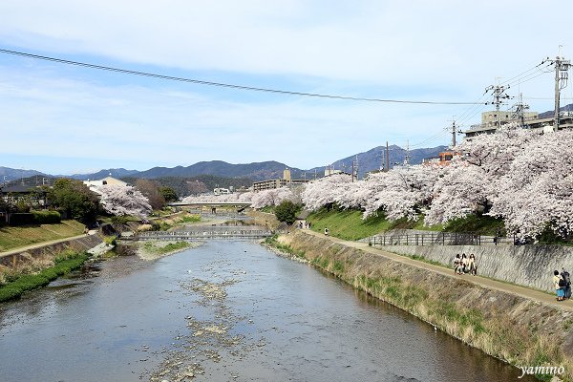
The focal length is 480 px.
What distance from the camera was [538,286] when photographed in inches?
923

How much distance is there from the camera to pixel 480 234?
112 ft

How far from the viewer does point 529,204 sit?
76.1ft

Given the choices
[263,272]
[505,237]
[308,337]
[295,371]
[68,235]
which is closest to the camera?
[295,371]

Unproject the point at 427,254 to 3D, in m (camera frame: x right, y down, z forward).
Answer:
(10.83, 4.88, 36.69)

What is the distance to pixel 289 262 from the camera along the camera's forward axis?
53.5m

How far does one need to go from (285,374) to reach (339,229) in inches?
1759

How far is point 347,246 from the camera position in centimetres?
4756

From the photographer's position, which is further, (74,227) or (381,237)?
(74,227)

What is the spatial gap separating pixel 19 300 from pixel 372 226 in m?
37.0

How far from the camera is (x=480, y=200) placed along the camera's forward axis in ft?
113

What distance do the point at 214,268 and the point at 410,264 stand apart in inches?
874

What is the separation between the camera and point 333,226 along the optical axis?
2687 inches

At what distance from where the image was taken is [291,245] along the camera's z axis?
6494 cm

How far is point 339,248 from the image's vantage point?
4856 centimetres

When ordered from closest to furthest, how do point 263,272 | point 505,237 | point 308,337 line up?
point 308,337
point 505,237
point 263,272

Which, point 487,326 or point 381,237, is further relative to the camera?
point 381,237

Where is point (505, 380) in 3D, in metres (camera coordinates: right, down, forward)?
(8.53, 7.38, 18.58)

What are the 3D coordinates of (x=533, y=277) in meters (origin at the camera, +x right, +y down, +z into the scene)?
(12.42, 4.35, 24.02)

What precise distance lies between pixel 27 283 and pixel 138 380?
22.8 m

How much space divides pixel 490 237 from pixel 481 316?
9630mm

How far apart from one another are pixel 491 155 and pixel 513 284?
40.3ft

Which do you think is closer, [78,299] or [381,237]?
[78,299]
